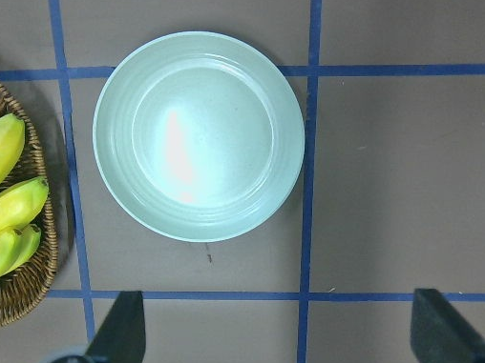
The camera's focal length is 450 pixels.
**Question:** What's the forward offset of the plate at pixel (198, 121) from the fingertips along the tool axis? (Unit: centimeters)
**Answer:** 28.6

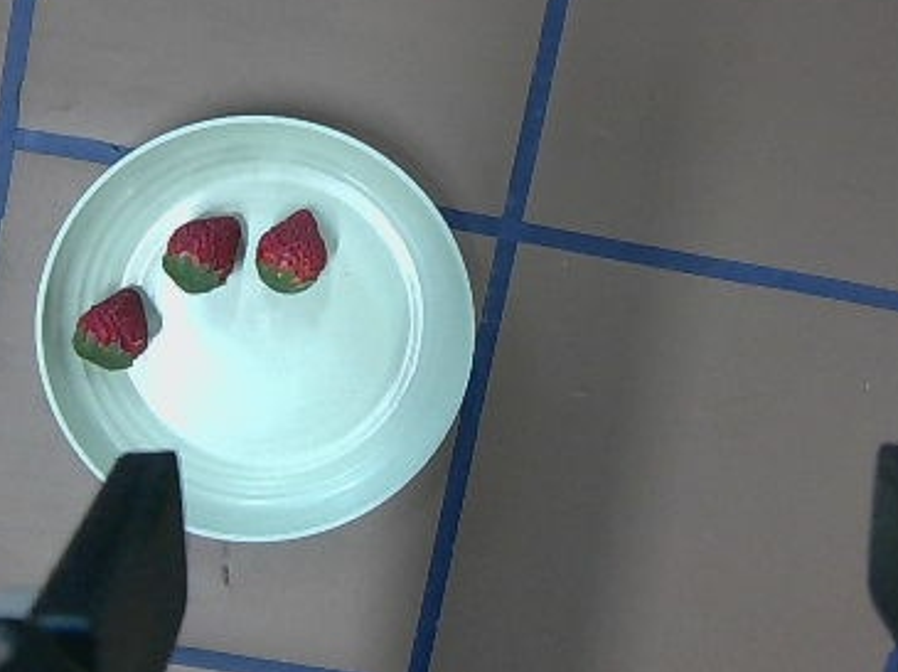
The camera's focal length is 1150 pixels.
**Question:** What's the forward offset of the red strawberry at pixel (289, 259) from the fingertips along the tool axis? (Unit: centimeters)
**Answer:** 34.6

